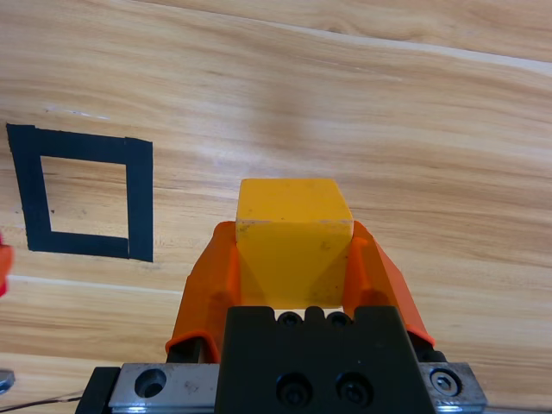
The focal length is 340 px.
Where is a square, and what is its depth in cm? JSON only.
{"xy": [139, 198], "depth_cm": 26.1}
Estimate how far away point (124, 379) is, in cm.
7.6
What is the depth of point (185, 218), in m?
0.27
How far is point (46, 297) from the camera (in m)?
0.30
